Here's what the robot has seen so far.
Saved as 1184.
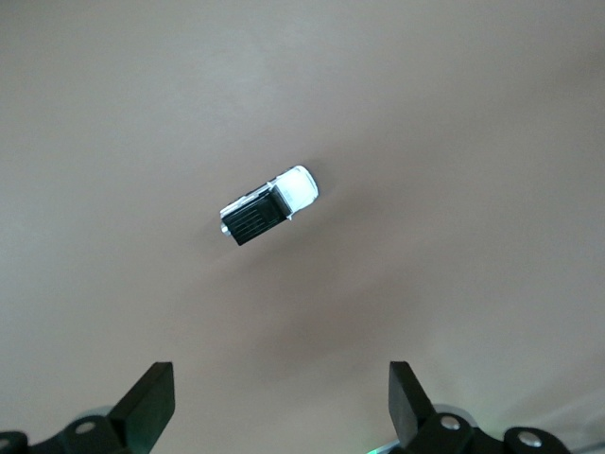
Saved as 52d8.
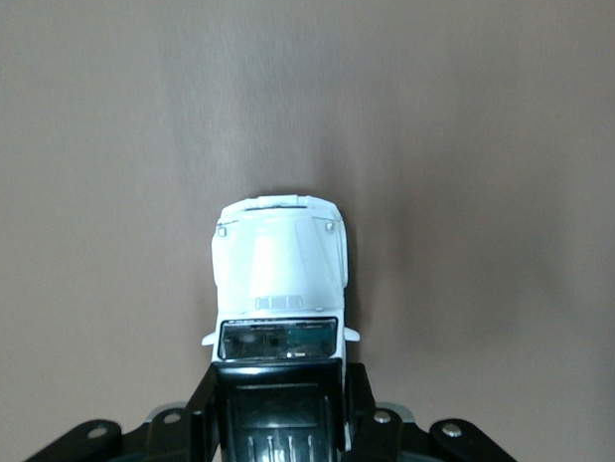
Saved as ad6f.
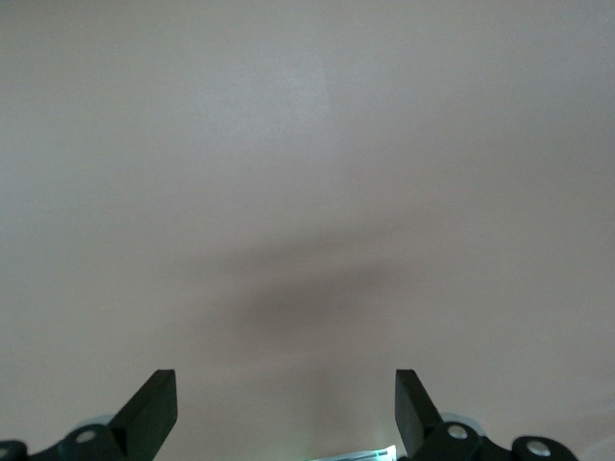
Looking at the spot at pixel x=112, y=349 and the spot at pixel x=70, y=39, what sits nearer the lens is the spot at pixel x=70, y=39.
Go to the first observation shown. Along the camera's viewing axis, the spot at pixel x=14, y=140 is 450 mm out.
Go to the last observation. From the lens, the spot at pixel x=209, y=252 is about 587 mm away.
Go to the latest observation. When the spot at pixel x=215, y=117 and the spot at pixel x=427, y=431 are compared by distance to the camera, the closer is the spot at pixel x=427, y=431.
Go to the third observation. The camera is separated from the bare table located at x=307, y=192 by 572 mm.
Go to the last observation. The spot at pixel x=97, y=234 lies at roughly 575 mm from the camera.
